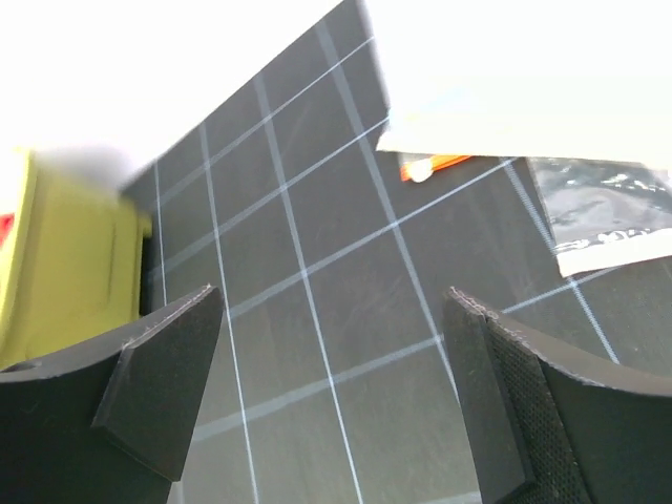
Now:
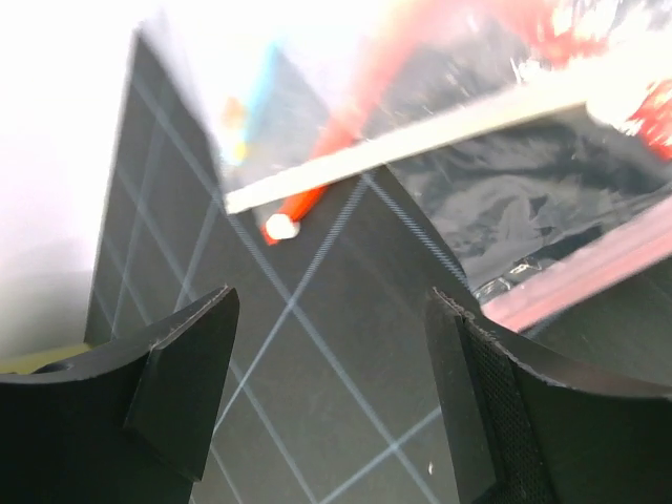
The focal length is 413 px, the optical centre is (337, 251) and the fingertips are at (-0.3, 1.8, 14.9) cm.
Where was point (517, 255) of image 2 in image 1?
[594, 231]
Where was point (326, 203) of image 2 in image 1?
[465, 167]
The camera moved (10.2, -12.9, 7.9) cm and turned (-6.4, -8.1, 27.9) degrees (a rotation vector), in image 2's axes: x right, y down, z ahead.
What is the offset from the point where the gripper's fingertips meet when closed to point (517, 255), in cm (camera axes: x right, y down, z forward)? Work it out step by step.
Same point in image 1: (594, 231)
Lens distortion: small
With the camera's turn undone = (594, 231) rotated by (6.4, 8.1, -27.9) degrees = (633, 31)
Shift in y = 31 - 255 = -224 px
Pixels from centre = 31 - 251 = -220 px
Depth = (focal length * move down - pixels from centre * move ahead) / shift = (413 * (-12.9) - (-220) * 7.9) / (-224) = (-5327.7 - (-1738)) / (-224) = -3589.7 / (-224) = 16.0 cm
Right of the camera = (x - centre x) * depth / focal length = (517 - 337) * 16.0 / 413 = 7.0 cm
Down from the camera = (y - centre y) * depth / focal length = (255 - 251) * 16.0 / 413 = 0.2 cm
From the fingertips = (right, down, depth) - fingertips = (7.0, 0.2, 16.0) - (-0.3, 1.8, 14.9) = (7.3, -1.6, 1.1) cm
Between the fingers? no
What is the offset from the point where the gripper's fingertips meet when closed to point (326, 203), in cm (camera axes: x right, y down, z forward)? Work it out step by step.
Same point in image 1: (465, 167)
Lens distortion: small
With the camera's turn undone = (465, 167) rotated by (6.4, 8.1, -27.9) degrees = (464, 44)
Shift in y = 44 - 203 = -159 px
Pixels from centre = 44 - 251 = -207 px
Depth = (focal length * move down - pixels from centre * move ahead) / shift = (413 * (-12.9) - (-207) * 7.9) / (-159) = (-5327.7 - (-1635.3)) / (-159) = -3692.4 / (-159) = 23.2 cm
Right of the camera = (x - centre x) * depth / focal length = (326 - 337) * 23.2 / 413 = -0.6 cm
Down from the camera = (y - centre y) * depth / focal length = (203 - 251) * 23.2 / 413 = -2.7 cm
From the fingertips = (right, down, depth) - fingertips = (-0.6, -2.7, 23.2) - (-0.3, 1.8, 14.9) = (-0.3, -4.5, 8.3) cm
Between the fingers? no
